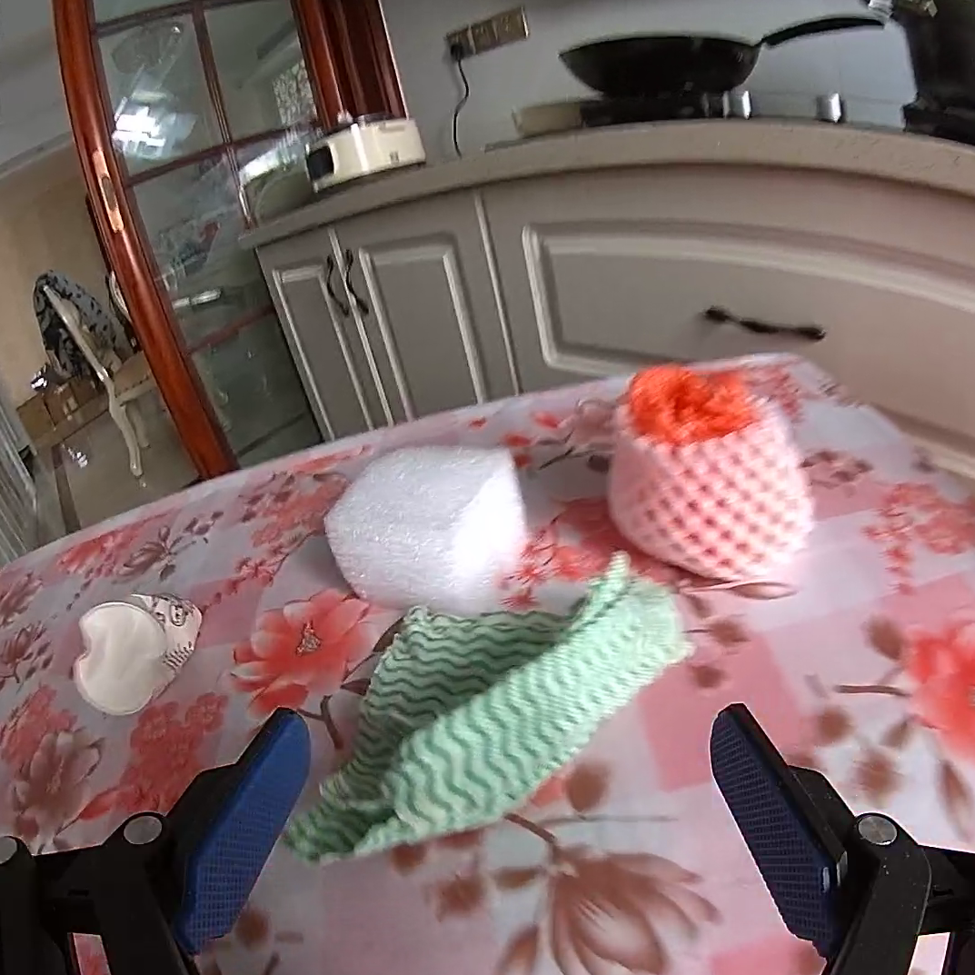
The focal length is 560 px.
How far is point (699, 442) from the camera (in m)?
0.200
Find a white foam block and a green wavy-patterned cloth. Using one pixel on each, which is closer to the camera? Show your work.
White foam block: pixel (428, 527), depth ≈ 21.9 cm
Green wavy-patterned cloth: pixel (473, 711), depth ≈ 15.1 cm
Comparison: 15.1 < 21.9
Closer to the camera: green wavy-patterned cloth
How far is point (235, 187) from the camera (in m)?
1.117
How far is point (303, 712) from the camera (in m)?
0.219
